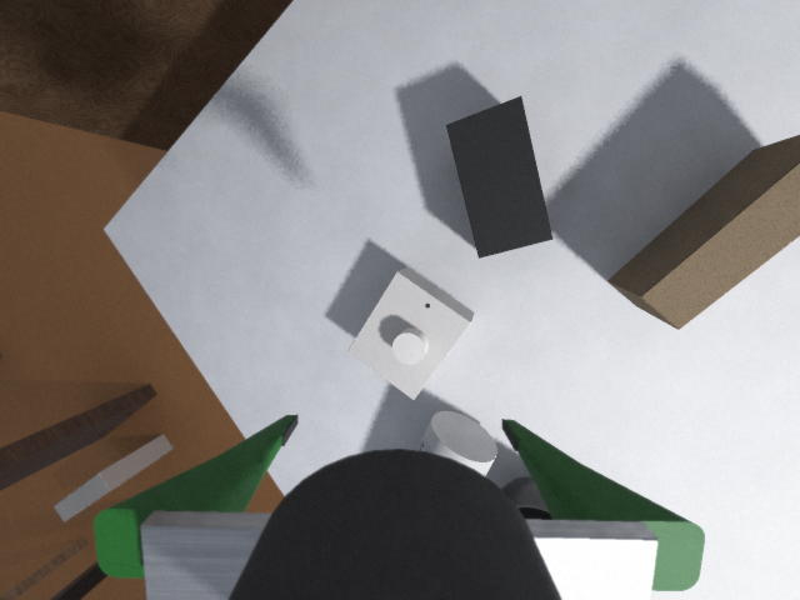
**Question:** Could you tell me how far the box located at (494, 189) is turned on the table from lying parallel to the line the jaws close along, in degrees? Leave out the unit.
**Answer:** 73

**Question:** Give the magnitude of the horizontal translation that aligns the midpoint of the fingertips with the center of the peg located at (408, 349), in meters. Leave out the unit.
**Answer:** 0.034

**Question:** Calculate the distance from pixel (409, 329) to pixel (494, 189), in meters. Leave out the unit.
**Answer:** 0.135

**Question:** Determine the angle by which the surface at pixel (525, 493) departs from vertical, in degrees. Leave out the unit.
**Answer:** 6

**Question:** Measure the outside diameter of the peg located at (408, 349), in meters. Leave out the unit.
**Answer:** 0.029

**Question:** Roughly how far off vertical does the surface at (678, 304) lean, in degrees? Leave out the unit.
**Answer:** 90

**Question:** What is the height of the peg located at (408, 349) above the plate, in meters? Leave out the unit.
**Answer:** 0.017

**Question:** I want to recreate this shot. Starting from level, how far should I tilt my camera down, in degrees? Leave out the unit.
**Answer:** 71

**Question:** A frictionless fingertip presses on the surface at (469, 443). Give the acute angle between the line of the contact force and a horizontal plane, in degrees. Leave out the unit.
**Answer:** 0

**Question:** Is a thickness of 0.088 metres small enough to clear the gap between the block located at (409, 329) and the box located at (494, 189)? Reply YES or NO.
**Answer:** NO

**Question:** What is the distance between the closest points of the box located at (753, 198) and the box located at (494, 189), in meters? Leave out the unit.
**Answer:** 0.064

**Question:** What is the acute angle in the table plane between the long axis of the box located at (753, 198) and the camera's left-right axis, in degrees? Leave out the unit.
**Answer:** 50

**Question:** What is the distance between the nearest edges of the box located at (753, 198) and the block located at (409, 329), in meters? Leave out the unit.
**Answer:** 0.115

